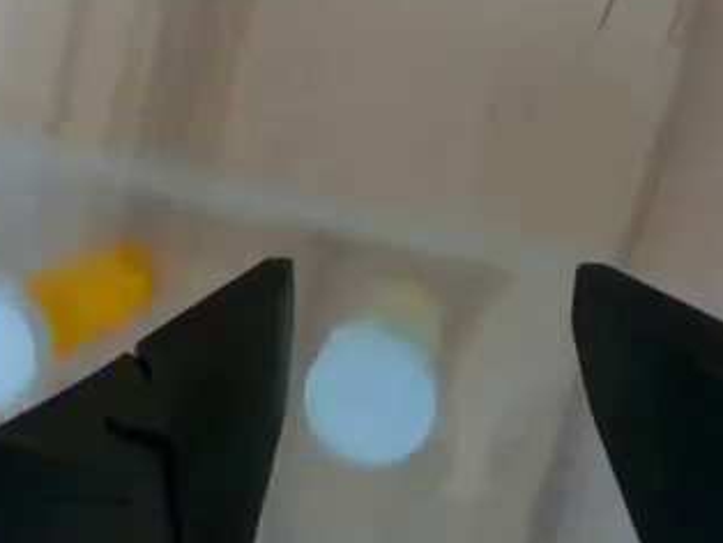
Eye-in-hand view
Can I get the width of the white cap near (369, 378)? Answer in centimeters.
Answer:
About 2.6 cm across.
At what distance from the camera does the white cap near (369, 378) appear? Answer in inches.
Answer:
I'd say 5.6 in.
